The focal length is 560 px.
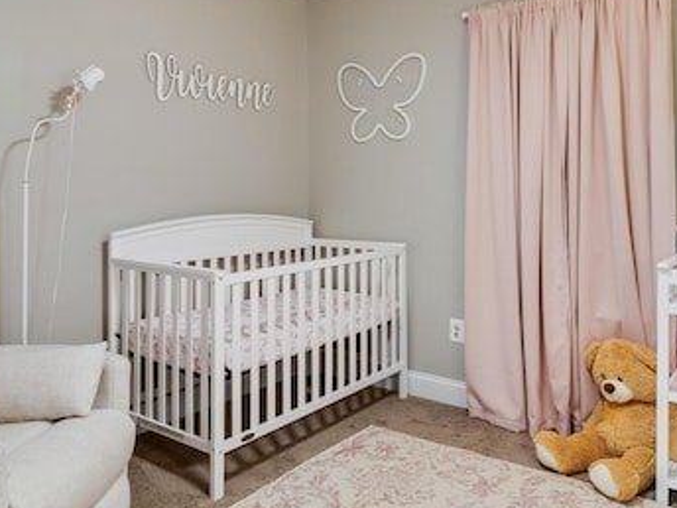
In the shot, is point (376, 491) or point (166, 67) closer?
point (376, 491)

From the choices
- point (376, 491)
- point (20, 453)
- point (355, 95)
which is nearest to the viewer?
point (20, 453)

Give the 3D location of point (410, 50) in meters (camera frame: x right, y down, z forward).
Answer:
(0.40, -1.14, 3.00)

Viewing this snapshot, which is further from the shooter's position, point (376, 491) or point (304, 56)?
point (304, 56)

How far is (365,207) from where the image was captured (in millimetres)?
3306

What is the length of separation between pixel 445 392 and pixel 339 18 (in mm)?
2265

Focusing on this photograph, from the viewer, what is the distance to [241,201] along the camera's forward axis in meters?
3.15

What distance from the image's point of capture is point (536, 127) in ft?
8.33

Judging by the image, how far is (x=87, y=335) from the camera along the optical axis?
98.6 inches

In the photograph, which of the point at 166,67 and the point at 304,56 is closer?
the point at 166,67

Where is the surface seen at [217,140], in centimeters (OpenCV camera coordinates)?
(-65, -62, 299)

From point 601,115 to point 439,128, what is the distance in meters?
0.84

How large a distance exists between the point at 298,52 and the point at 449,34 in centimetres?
101

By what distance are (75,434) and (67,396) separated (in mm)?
163

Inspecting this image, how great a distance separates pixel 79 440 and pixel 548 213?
6.72 feet

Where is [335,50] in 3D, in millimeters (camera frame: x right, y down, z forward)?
(-15, -1262, 3324)

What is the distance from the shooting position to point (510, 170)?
8.67ft

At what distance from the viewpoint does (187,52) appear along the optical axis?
277 cm

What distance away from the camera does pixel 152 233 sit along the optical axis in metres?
2.62

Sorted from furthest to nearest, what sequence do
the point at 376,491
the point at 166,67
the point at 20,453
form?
the point at 166,67
the point at 376,491
the point at 20,453

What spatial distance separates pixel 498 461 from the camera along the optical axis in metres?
2.40

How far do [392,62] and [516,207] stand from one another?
3.65ft

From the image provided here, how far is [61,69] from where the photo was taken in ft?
7.56
